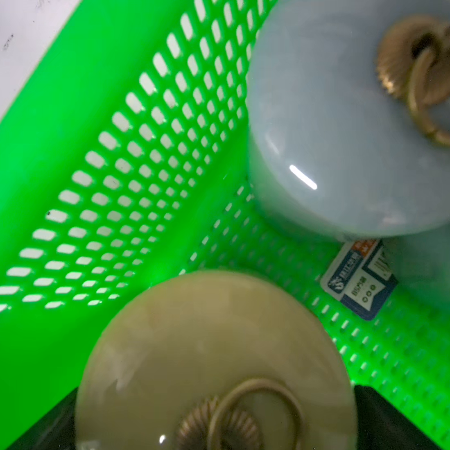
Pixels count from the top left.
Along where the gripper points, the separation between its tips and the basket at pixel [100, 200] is 3.7 centimetres.
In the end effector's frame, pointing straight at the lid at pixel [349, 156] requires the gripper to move up.
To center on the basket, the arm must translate left.
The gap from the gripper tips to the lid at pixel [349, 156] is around 8.2 centimetres.
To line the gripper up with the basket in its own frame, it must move 5.5 centimetres up.
